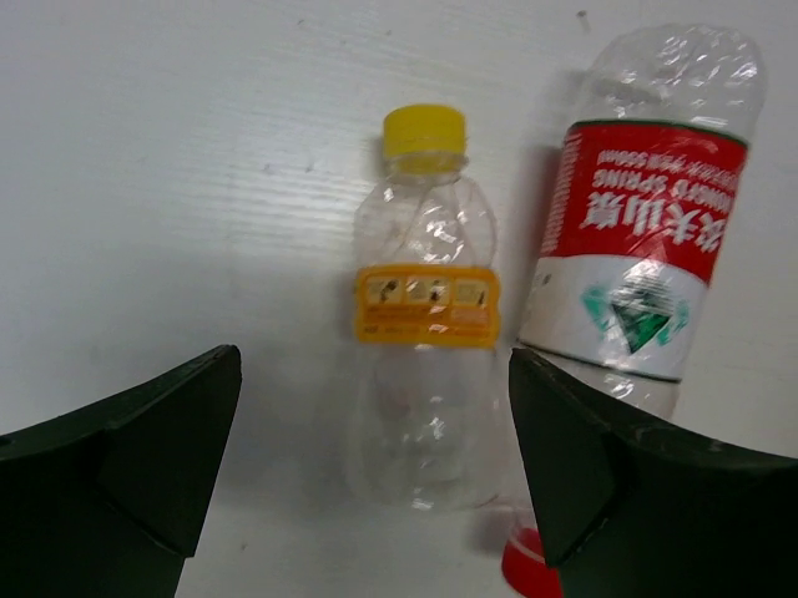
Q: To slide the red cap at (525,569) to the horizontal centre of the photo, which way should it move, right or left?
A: Left
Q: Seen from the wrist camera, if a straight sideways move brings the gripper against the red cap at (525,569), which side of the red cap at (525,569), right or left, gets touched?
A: Left
